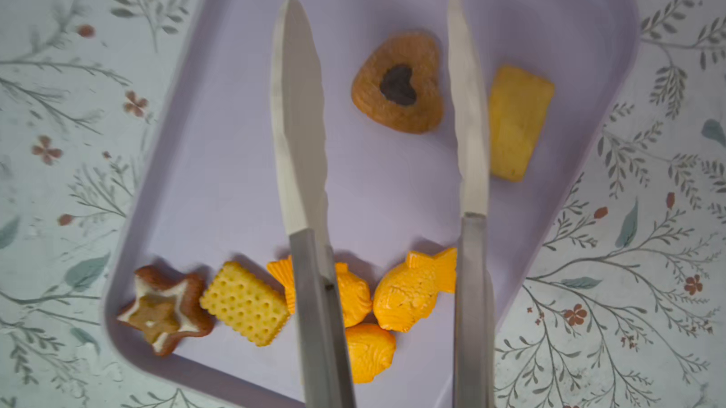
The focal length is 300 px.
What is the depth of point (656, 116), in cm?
19.8
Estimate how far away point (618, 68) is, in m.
0.184
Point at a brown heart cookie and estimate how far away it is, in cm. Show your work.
Position in the image: (396, 90)
Edges: (352, 87), (437, 81)
Size in the image = √((437 - 352)² + (87 - 81)²) = 85 px
Physical size ≈ 4.8 cm
Distance from the camera = focal length · physical size / size in the image = 300 · 4.8 / 85 = 16.9 cm
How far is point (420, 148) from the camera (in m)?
0.187
